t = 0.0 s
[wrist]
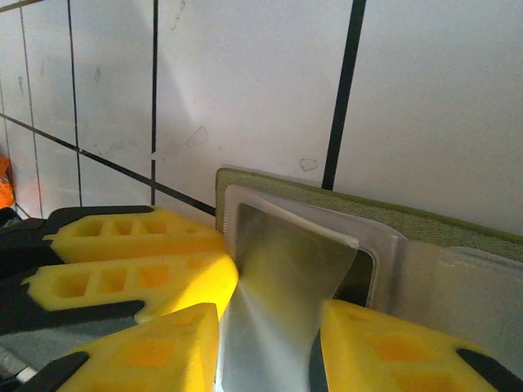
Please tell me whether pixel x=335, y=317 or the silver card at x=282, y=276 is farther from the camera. The silver card at x=282, y=276
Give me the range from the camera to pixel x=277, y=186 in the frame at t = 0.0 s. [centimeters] Roughly 11.1 cm
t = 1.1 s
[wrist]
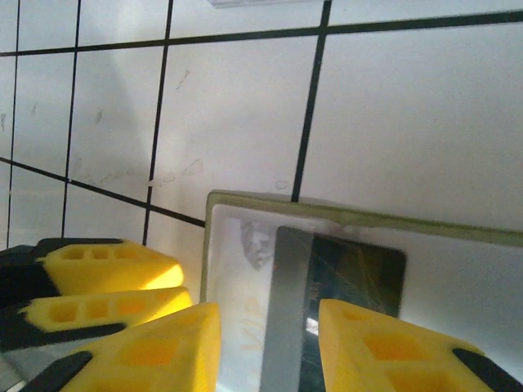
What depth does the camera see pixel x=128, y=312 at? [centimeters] Roughly 13.4 cm
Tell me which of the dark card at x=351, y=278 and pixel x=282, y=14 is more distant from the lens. Pixel x=282, y=14
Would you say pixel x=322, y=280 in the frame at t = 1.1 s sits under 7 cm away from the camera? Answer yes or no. No
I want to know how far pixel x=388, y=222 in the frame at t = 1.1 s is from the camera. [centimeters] Roughly 12.6 cm
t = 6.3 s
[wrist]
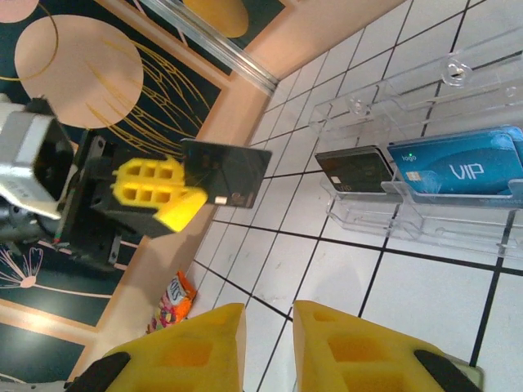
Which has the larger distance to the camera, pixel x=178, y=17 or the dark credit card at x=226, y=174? Pixel x=178, y=17
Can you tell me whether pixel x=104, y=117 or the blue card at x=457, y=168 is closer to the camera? The blue card at x=457, y=168
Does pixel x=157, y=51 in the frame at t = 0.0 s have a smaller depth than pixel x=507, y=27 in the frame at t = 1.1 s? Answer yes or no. No
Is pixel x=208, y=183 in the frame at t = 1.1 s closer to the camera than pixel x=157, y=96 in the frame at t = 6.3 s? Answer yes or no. Yes
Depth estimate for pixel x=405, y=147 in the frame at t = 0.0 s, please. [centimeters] Roughly 8.4 cm
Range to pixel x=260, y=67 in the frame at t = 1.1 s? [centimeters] Roughly 15.7 cm
